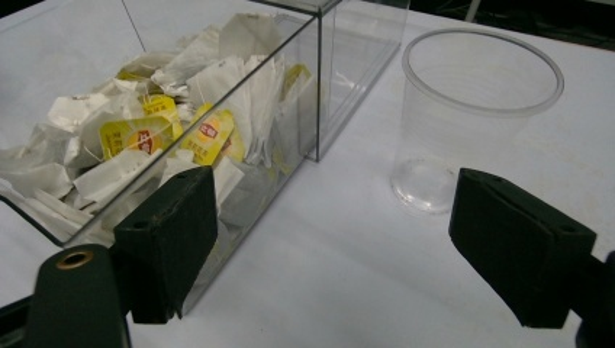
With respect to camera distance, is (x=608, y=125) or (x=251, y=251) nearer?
(x=251, y=251)

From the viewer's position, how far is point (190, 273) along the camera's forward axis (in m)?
0.078

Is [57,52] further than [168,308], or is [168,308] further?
[57,52]

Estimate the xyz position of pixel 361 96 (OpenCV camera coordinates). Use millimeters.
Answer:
(49, -69, 281)

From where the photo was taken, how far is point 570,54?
0.318m

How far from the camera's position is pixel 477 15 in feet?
5.549

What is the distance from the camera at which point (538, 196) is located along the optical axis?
213 millimetres

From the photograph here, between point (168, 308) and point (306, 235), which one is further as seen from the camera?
point (306, 235)

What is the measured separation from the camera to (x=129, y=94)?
6.98 inches

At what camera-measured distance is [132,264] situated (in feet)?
0.211

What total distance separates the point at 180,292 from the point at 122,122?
108 mm

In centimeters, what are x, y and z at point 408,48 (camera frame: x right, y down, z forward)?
(5.1, -6.3, 15.8)

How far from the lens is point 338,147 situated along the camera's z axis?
9.61 inches

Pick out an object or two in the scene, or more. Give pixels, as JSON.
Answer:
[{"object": "clear plastic cup", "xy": [464, 115]}]

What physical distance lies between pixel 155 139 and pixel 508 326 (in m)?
0.206

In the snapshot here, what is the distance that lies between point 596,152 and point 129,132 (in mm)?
315

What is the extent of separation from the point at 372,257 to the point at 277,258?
0.185ft

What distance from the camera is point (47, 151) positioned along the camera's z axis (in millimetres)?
154
